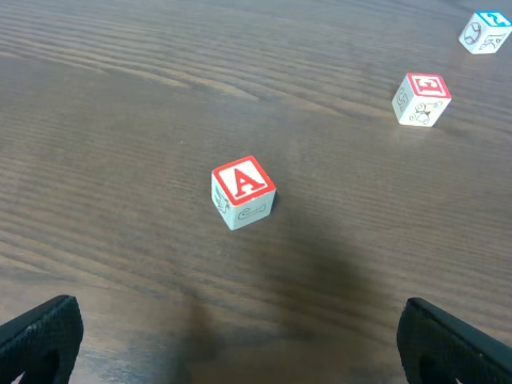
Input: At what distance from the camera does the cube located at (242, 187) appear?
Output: Approximately 20.6 centimeters
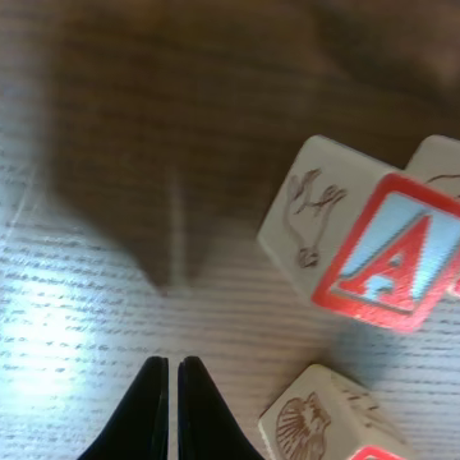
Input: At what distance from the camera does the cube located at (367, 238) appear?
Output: Approximately 7.7 centimeters
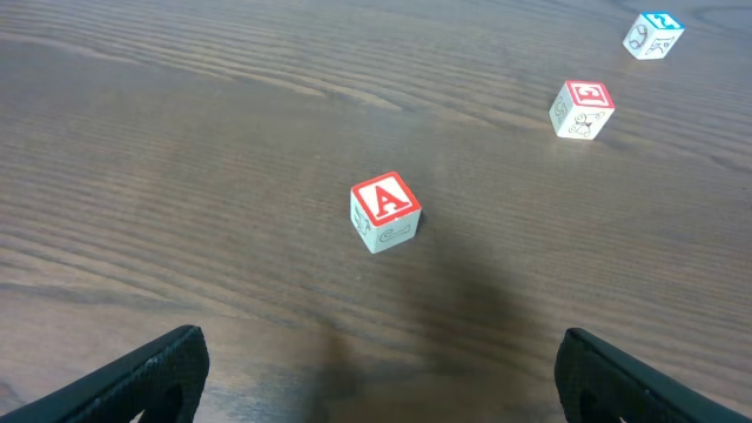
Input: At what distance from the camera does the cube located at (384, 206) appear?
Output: Approximately 20.6 centimeters
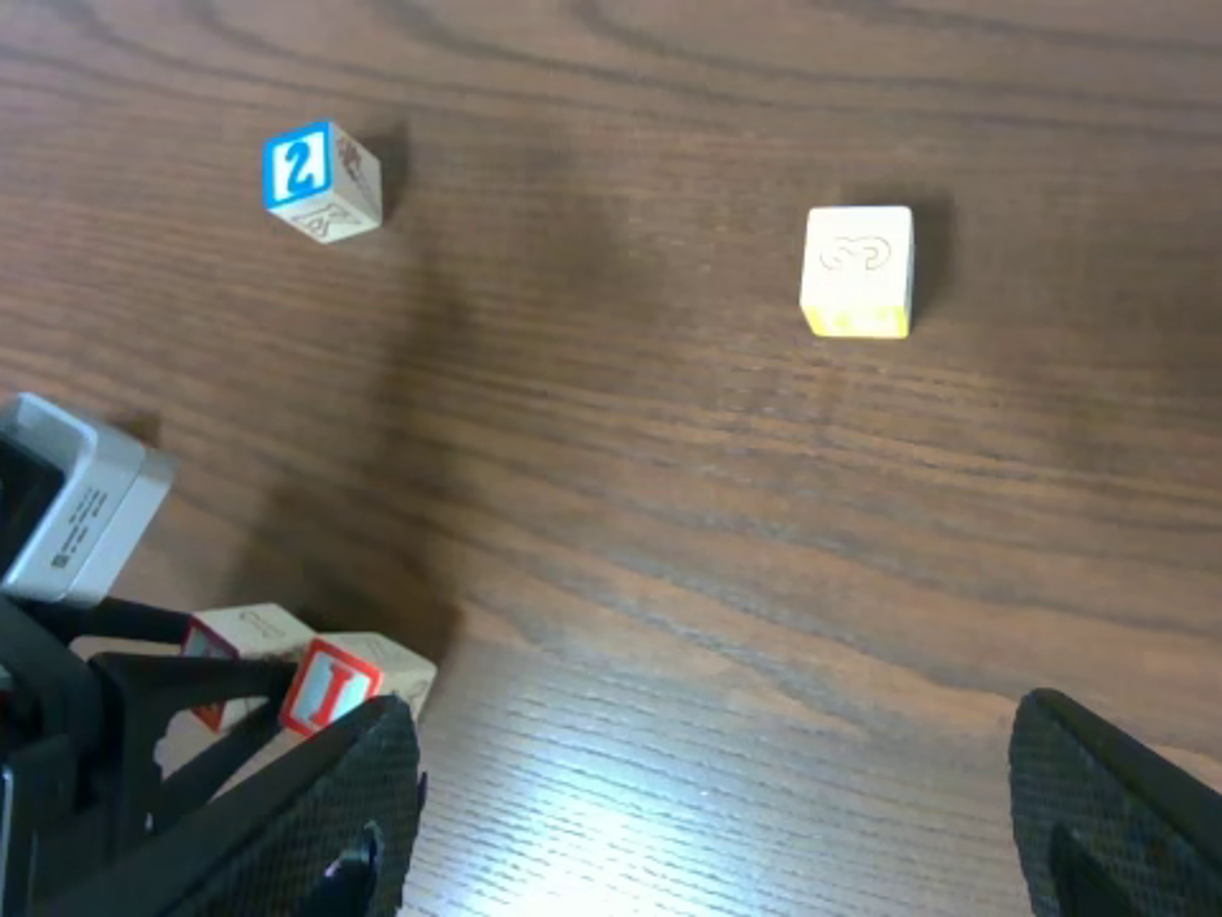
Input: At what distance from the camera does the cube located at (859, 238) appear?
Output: Approximately 23.7 centimeters
